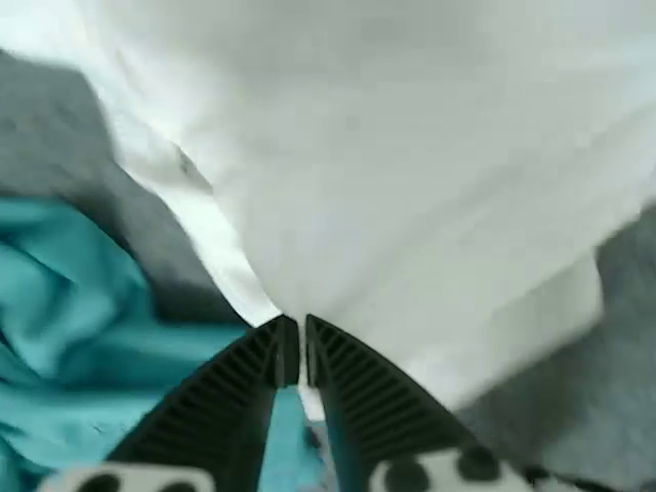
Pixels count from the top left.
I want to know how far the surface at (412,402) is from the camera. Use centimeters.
Approximately 9.4 centimeters.
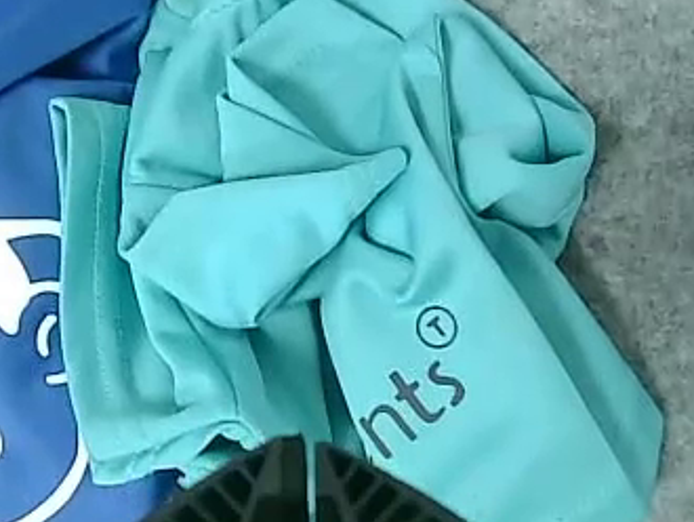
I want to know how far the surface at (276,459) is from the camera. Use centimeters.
Approximately 12.6 centimeters.
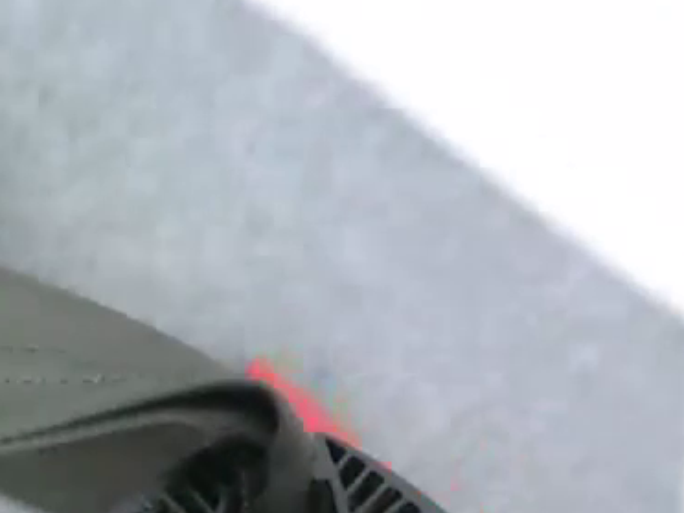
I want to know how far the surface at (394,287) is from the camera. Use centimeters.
Approximately 51.8 centimeters.
